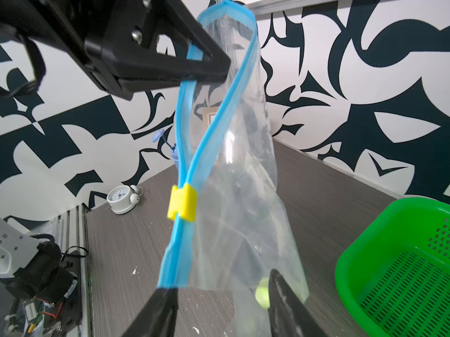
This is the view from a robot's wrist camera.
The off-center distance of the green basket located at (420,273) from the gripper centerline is 340mm right.
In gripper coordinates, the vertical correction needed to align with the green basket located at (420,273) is 210mm down.
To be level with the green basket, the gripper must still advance 161mm.
